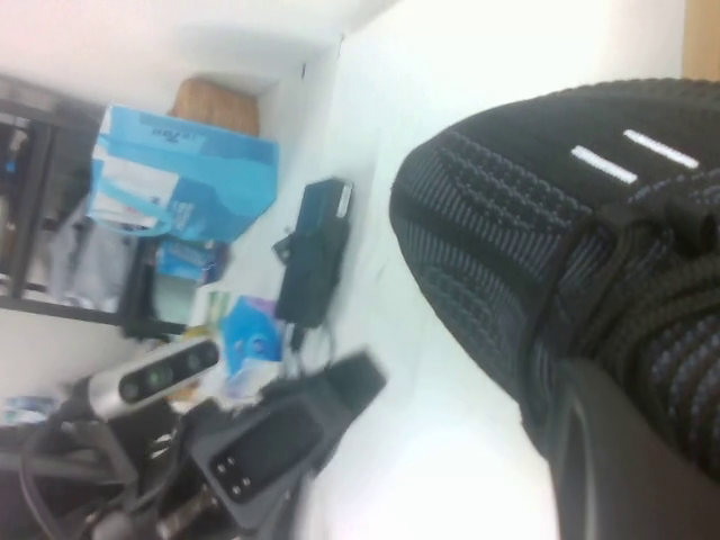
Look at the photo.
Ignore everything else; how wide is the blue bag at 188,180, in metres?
0.213 metres
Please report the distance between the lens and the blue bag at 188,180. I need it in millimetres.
1199 millimetres
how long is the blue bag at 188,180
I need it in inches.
12.5 inches
